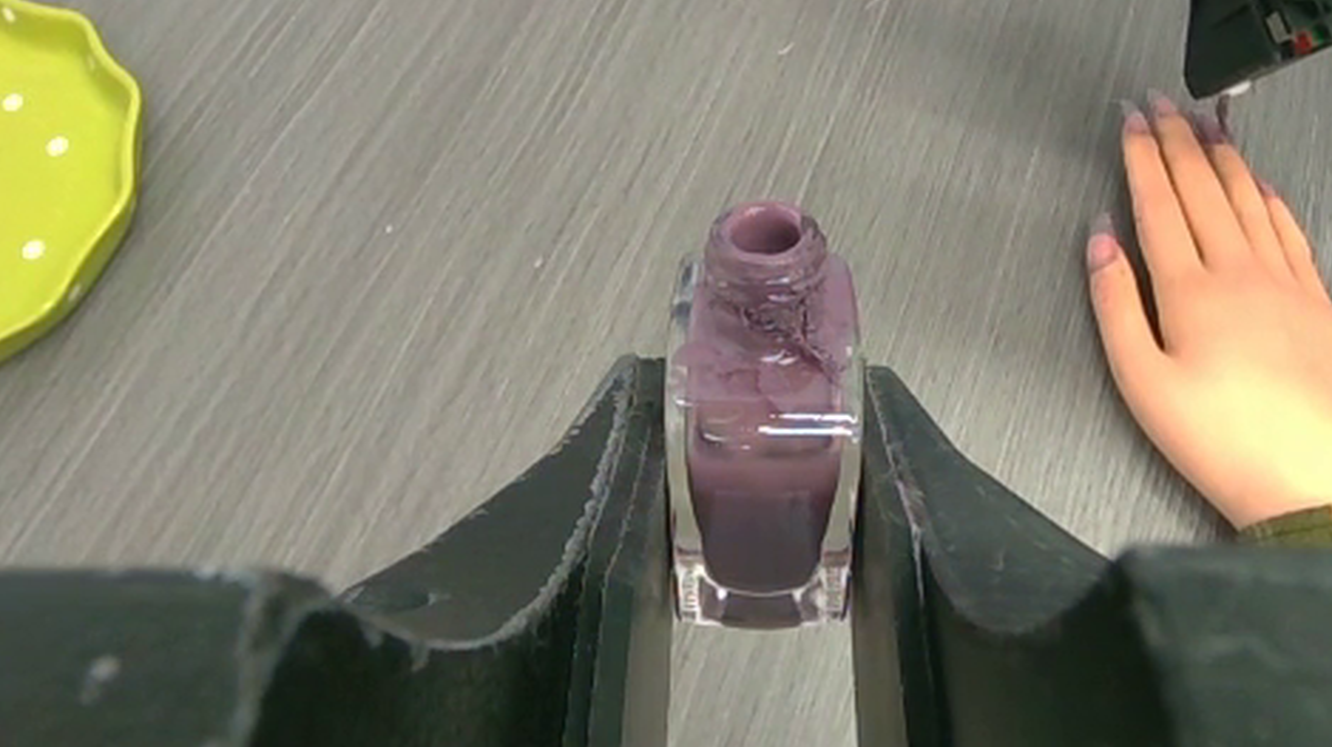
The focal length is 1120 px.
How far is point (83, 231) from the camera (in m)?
0.43
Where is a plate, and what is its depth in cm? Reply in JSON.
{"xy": [4, 103], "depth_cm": 46.4}
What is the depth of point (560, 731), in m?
0.07
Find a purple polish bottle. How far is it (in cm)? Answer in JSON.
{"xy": [768, 376], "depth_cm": 11.1}
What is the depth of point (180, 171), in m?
0.46
